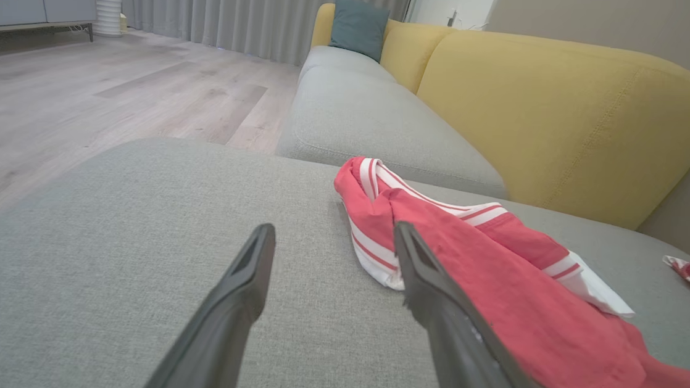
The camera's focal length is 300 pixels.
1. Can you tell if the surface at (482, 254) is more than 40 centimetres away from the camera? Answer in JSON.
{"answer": false}
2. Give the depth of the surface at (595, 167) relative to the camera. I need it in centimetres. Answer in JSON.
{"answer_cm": 64.2}
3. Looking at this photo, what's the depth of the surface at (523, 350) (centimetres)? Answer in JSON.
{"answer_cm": 22.8}
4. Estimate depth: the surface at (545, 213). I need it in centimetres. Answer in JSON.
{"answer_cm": 52.1}
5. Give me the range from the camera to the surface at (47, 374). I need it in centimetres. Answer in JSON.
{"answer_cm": 15.4}
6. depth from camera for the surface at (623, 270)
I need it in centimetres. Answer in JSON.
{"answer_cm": 39.6}
